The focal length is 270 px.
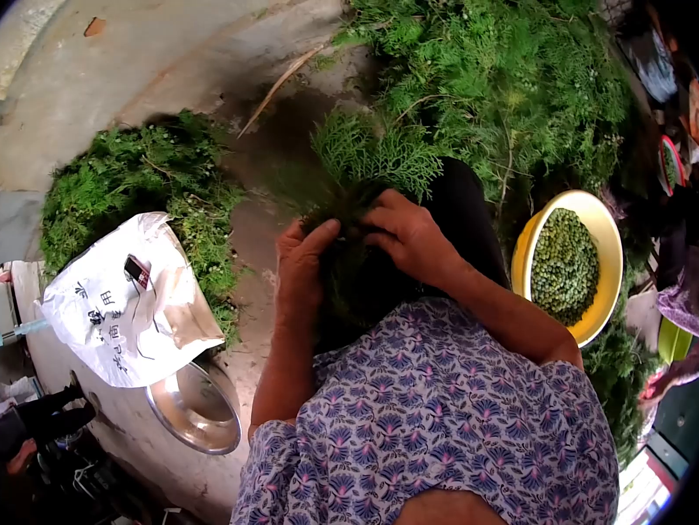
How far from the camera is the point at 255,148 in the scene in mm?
785

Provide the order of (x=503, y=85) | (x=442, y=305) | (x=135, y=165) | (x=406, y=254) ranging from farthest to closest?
1. (x=135, y=165)
2. (x=503, y=85)
3. (x=442, y=305)
4. (x=406, y=254)

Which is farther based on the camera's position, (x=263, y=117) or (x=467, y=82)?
(x=263, y=117)

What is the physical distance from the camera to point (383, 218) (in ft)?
0.899

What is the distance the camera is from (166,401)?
0.819 meters

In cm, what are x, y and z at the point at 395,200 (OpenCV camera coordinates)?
(5.1, -6.7, 28.6)

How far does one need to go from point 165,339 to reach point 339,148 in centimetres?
69.9

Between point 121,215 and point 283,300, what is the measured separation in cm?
78.9

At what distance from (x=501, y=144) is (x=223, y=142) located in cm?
86.8

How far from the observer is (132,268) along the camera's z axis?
25.76 inches

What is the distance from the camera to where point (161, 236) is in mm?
619

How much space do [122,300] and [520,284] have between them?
1216 mm

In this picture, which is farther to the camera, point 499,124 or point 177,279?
point 177,279

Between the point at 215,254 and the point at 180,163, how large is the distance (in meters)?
0.323

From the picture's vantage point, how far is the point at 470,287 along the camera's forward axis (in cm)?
26.1

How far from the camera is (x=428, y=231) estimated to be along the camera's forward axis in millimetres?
256

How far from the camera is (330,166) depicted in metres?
0.271

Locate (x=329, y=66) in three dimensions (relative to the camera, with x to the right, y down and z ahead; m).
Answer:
(-0.056, -0.653, 0.724)

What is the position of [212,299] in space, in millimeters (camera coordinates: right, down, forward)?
(-471, 128, 833)

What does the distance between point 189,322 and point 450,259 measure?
0.763 m

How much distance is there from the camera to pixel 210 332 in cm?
73.1

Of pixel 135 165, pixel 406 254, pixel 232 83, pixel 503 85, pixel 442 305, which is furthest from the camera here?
pixel 232 83
